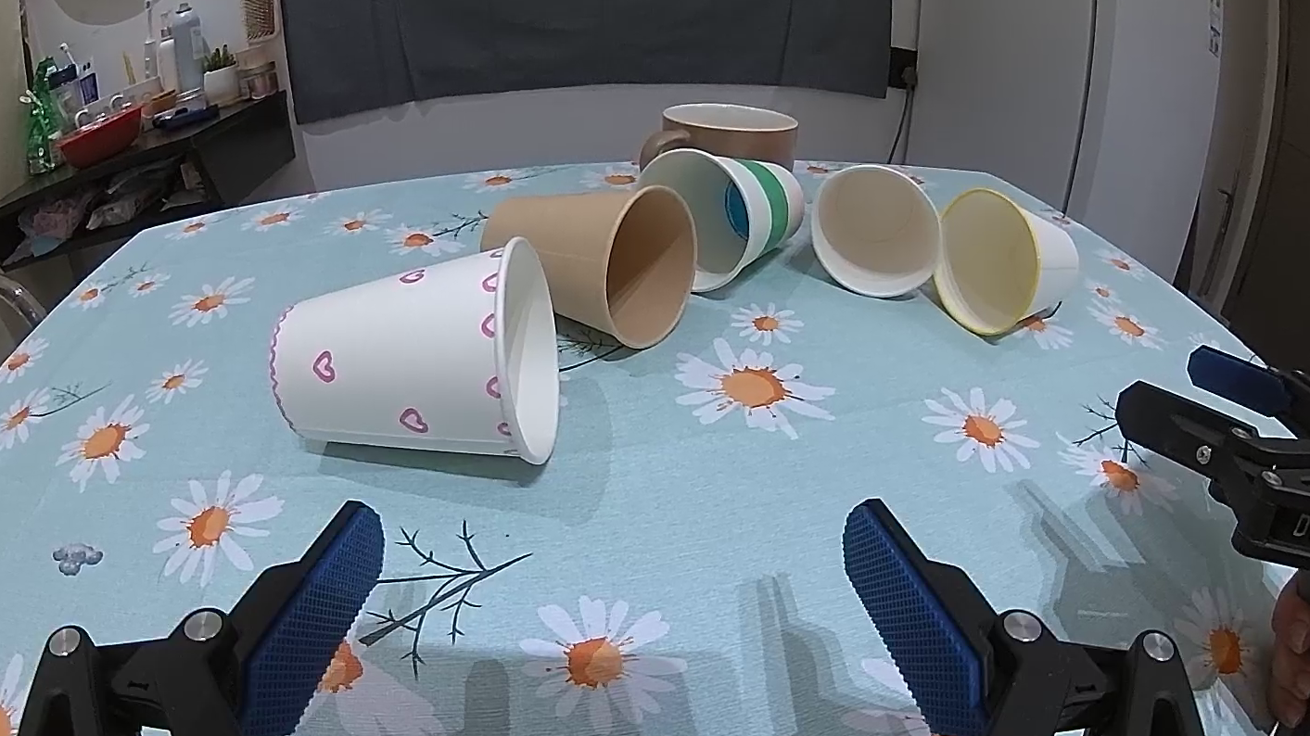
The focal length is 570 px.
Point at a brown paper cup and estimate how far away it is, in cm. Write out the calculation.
Location: (584, 233)
Endpoints: (584, 194), (594, 327)
Size in pixels = sqrt((594 - 584)**2 + (327 - 194)**2) = 133 px
Physical size ~ 5.6 cm
Depth = focal length * physical size / size in pixels = 570 * 5.6 / 133 = 24.0 cm
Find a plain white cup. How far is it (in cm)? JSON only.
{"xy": [878, 233], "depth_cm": 29.5}
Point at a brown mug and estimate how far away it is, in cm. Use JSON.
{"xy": [744, 133], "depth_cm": 34.3}
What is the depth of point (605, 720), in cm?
11.8
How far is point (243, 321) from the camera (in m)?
0.279
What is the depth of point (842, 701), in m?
0.117
